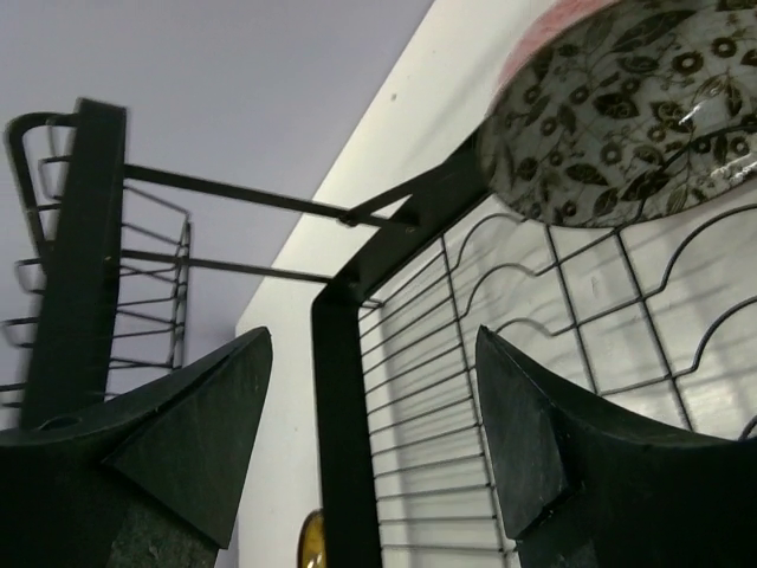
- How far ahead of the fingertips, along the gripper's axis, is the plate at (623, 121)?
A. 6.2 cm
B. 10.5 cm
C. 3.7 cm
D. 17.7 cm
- B
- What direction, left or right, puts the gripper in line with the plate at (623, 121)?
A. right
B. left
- A
